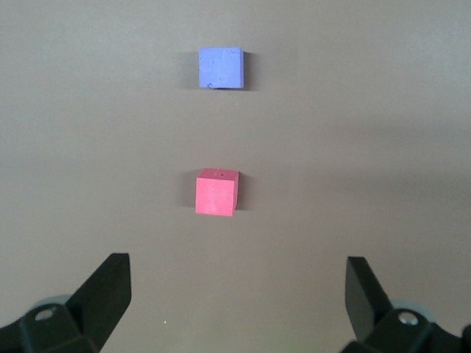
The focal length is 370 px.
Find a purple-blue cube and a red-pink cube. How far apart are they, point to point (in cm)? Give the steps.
Purple-blue cube: at (221, 68), depth ≈ 54.4 cm
Red-pink cube: at (216, 193), depth ≈ 57.7 cm
Difference in the image plane ≈ 19.2 cm
Depth difference = 57.7 − 54.4 = 3.3 cm
Distance = √(difference in the image plane² + depth difference²) = √(19.2² + 3.3²) = 19.5 cm
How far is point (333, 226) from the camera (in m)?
0.64
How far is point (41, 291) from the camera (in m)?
0.68
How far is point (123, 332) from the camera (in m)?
0.69
